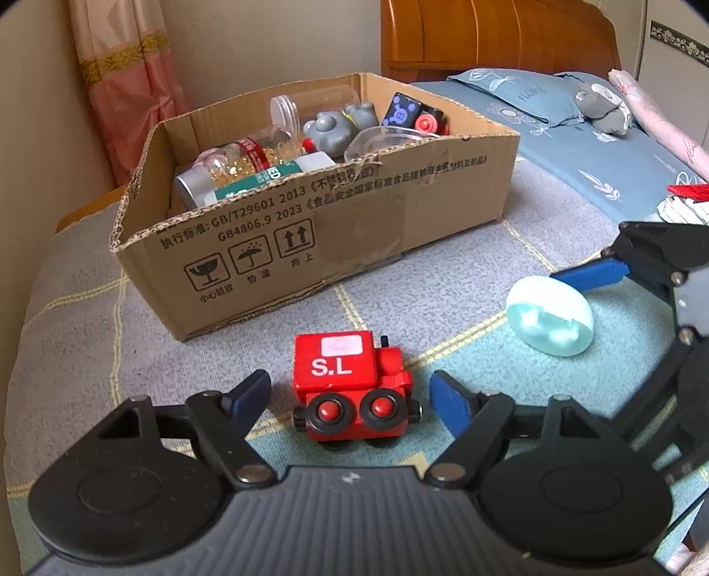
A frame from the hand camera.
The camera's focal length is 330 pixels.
I want to know how far pixel column 204, row 36 is from the camera. Use centimeters.

It's about 71.4 cm away.

When you look at this picture and think about how far things are from the camera, which would you say is nearer, the grey plush toy at column 605, row 106 or the red toy train at column 352, row 385?

the red toy train

From the camera's point of view, which is nearer: the blue pillow at column 527, row 95 or pixel column 488, row 46?

The blue pillow at column 527, row 95 is closest.

What's the distance from my viewpoint to the open cardboard box at column 355, row 221? Use centimeters.

It's roughly 17.6 cm from the lens.

Is the separation between the wooden headboard at column 496, row 35 and the camera under 40 cm?

nope

Quick sanity check: the case at column 549, row 314 more than 30 cm out from the camera?

nope

How far away does pixel column 551, row 313 sit from the point where this was shot? Use centimeters.

Close to 15.7 cm.

